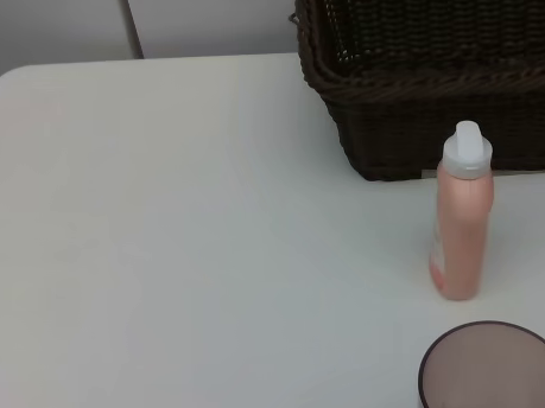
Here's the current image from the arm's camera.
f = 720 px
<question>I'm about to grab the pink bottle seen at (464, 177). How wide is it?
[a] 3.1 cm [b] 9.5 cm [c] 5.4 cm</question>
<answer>a</answer>
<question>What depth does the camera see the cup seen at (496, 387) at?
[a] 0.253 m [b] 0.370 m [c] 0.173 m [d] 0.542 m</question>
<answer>b</answer>
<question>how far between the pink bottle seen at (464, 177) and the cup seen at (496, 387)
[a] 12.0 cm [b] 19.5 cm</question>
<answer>a</answer>
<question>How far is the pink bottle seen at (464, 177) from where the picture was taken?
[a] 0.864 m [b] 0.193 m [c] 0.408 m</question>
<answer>c</answer>
